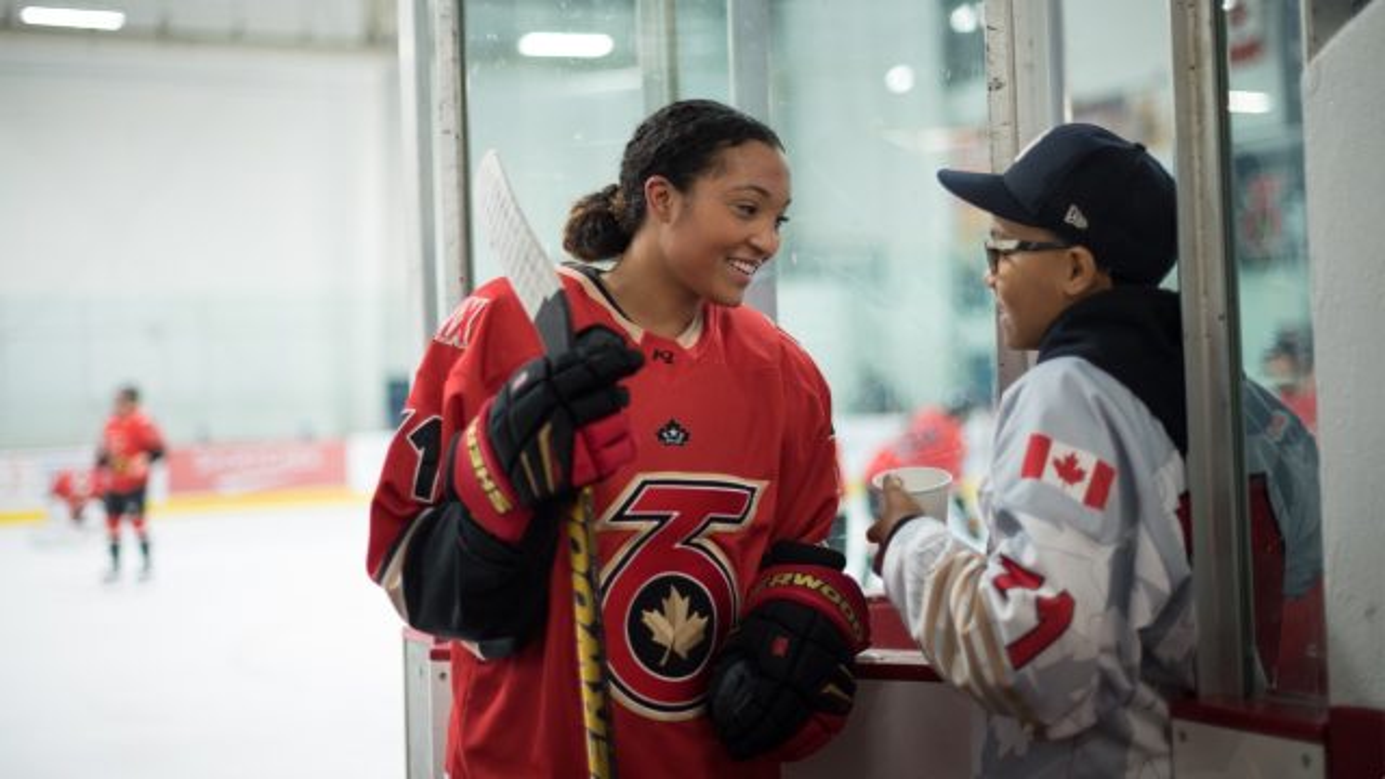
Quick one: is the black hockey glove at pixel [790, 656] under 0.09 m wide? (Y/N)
N
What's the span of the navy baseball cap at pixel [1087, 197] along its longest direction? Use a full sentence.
The span of the navy baseball cap at pixel [1087, 197] along its longest direction is 0.26 m.
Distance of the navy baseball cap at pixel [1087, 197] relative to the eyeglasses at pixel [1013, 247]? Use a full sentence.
The direct distance between the eyeglasses at pixel [1013, 247] and the navy baseball cap at pixel [1087, 197] works out to 0.10 m.
